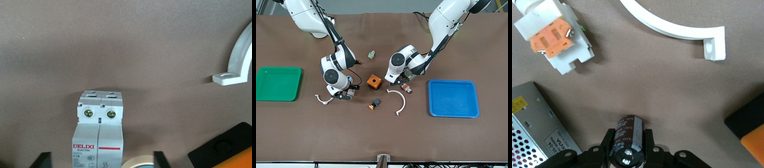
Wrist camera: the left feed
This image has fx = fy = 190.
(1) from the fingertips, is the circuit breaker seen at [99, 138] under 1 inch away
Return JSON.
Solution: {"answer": false}
